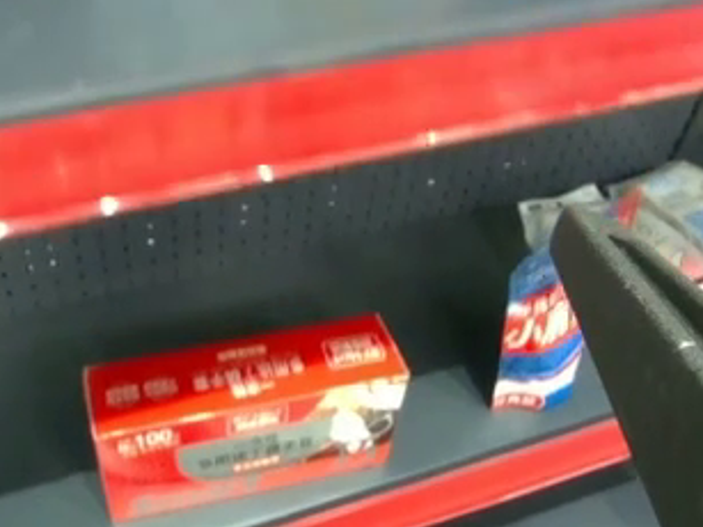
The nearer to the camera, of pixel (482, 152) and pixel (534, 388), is pixel (534, 388).
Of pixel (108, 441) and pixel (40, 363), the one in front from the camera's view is pixel (108, 441).
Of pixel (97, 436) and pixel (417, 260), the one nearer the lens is pixel (97, 436).
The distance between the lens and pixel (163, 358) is 56 centimetres.
